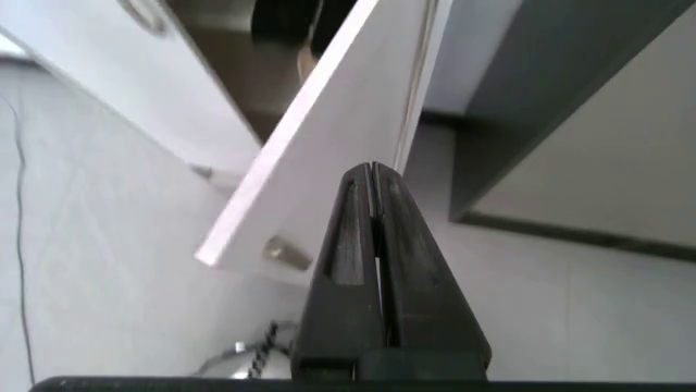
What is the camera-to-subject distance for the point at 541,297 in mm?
1023

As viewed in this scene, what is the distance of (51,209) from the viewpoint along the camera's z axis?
118.1 centimetres

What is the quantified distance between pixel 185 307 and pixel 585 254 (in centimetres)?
121.2

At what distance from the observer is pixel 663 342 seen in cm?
97.5

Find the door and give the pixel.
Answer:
(338, 142)

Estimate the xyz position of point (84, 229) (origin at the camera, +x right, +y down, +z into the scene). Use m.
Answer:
(-0.863, 0.119, 1.157)

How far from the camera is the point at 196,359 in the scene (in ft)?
3.46

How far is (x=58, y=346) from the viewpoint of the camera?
3.644 ft

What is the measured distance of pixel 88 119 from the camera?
122.5cm

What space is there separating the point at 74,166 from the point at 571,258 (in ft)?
5.29

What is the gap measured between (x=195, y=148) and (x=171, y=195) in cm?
31.3

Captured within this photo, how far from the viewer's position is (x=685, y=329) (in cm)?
97.6

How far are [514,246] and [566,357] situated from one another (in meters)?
0.33

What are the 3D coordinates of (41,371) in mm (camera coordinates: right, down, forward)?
(-932, 548, 1076)

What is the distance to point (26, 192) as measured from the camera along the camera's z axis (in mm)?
1207
